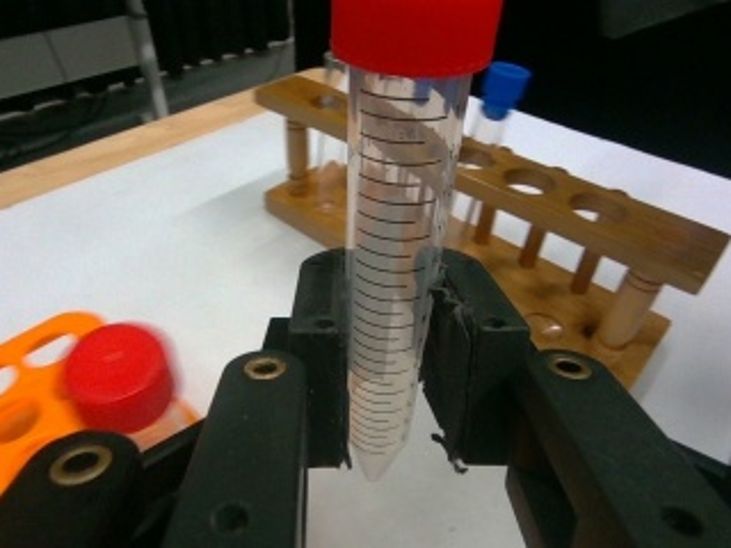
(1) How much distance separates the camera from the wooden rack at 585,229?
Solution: ~19 cm
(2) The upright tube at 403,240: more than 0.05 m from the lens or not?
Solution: yes
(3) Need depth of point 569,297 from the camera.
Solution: ~27 cm
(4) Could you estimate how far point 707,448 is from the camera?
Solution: ~22 cm
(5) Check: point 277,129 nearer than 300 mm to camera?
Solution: no
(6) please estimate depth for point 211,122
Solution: ~49 cm
